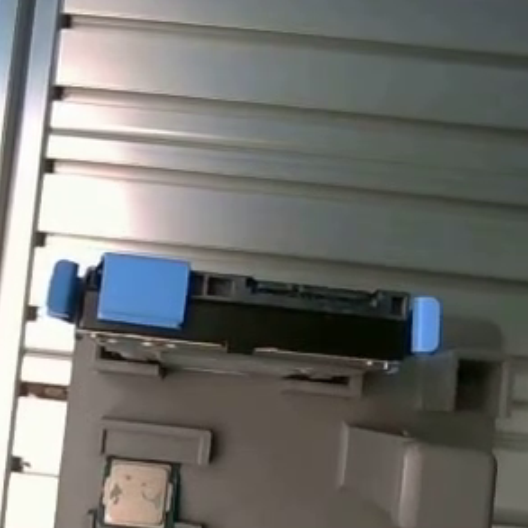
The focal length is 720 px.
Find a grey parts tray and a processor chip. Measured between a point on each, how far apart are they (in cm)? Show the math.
Grey parts tray: at (334, 507), depth ≈ 36.2 cm
Processor chip: at (137, 487), depth ≈ 35.7 cm
Offset across the image ≈ 10.0 cm
Depth offset = 36.2 - 35.7 = 0.5 cm
Distance = √(offset across the image² + depth offset²) = √(10.0² + 0.5²) = 10.0 cm
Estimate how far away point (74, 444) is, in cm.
36.7
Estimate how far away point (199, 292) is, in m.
0.219
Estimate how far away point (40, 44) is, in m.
0.380
